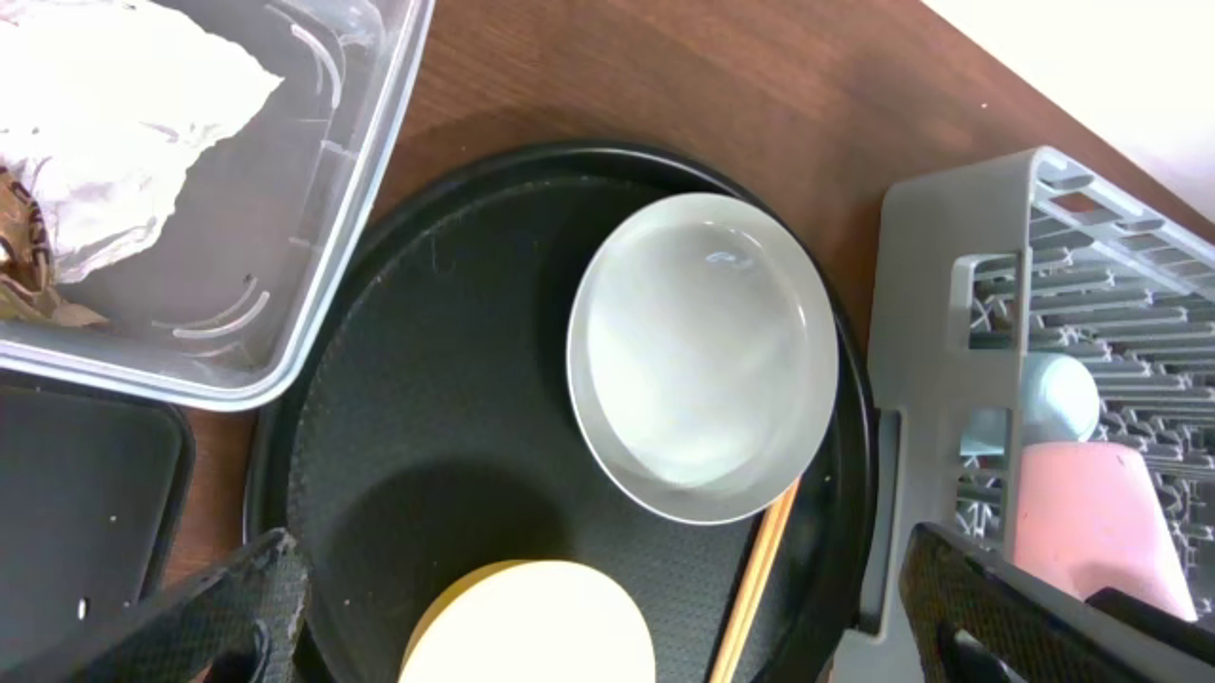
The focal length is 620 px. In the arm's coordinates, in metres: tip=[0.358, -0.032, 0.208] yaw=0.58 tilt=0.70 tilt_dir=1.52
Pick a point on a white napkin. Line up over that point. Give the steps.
White napkin: pixel (133, 88)
Going straight down, the gripper lands at: (401, 450)
Offset right in the image ≈ -0.104 m
Offset up in the image ≈ 0.136 m
Image right, in the arm's axes = (cos(yaw), sin(yaw)) = (cos(0.58), sin(0.58)) = (0.836, 0.548)
Image up, in the arm's axes = (-sin(yaw), cos(yaw)) = (-0.548, 0.836)
Move = offset right · image right + offset up · image up = -0.104 · (0.836, 0.548) + 0.136 · (-0.548, 0.836) = (-0.161, 0.057) m
Target = tip + move = (0.358, -0.032) + (-0.161, 0.057) = (0.197, 0.025) m
Distance to move = √((-0.161)² + 0.057²) = 0.171 m
Lined up before moving (within 0.02 m)? 0.171 ≥ 0.02, so no
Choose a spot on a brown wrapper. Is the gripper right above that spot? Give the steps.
Brown wrapper: pixel (31, 302)
Going straight down, the gripper lands at: (401, 450)
Offset right in the image ≈ -0.128 m
Offset up in the image ≈ 0.056 m
Image right, in the arm's axes = (cos(yaw), sin(yaw)) = (cos(0.58), sin(0.58)) = (0.836, 0.548)
Image up, in the arm's axes = (-sin(yaw), cos(yaw)) = (-0.548, 0.836)
Move = offset right · image right + offset up · image up = -0.128 · (0.836, 0.548) + 0.056 · (-0.548, 0.836) = (-0.138, -0.023) m
Target = tip + move = (0.358, -0.032) + (-0.138, -0.023) = (0.220, -0.055) m
Distance to move = √((-0.138)² + (-0.023)²) = 0.140 m
Lined up (within 0.02 m)? 0.140 ≥ 0.02, so no
